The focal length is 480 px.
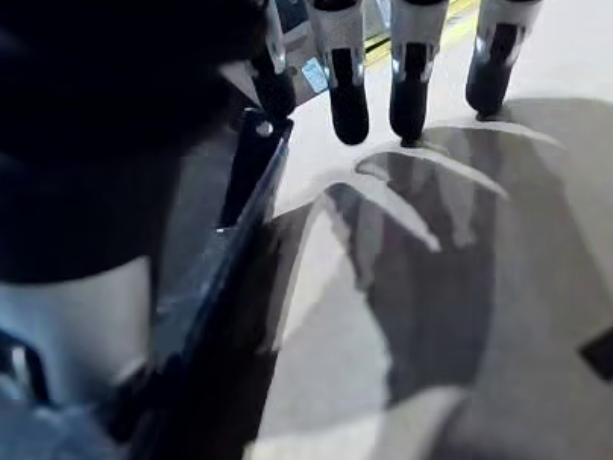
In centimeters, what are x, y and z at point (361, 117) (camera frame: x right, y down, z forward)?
(1.7, -3.4, 14.0)

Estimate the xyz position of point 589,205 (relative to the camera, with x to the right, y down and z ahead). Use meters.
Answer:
(0.052, -0.004, 0.084)

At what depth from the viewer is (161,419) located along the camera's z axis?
0.10 m

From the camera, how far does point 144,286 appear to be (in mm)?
95

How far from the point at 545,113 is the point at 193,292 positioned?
4.21 inches

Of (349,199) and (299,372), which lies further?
(349,199)

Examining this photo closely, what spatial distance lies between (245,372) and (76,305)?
3.8 centimetres

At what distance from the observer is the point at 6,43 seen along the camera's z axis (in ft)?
0.17

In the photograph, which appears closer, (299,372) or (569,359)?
(569,359)

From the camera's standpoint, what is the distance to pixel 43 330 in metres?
0.09

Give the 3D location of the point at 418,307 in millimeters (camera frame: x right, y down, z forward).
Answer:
(22, 15, 93)

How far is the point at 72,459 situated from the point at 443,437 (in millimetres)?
82

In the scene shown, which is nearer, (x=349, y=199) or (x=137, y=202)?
(x=137, y=202)

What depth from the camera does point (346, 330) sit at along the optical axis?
100mm

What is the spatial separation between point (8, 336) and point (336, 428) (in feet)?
0.20

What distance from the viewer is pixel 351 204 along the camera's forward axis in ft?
0.48

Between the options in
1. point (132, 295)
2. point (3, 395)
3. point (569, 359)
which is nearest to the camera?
point (569, 359)

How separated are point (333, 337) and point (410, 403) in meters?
0.03

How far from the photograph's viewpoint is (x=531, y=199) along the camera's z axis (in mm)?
97

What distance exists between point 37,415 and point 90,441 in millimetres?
22

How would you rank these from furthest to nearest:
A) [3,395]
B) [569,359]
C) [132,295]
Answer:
1. [3,395]
2. [132,295]
3. [569,359]

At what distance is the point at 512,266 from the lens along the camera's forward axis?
0.09 m

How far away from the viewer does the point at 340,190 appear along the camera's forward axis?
0.517 ft
